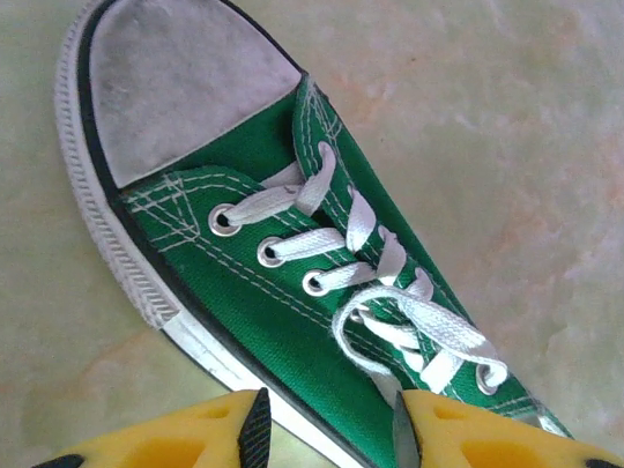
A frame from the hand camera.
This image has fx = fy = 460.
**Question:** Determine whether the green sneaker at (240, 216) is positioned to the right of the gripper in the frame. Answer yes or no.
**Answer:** No

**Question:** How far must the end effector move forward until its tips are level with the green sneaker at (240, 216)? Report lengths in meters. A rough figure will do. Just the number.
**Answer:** 0.05

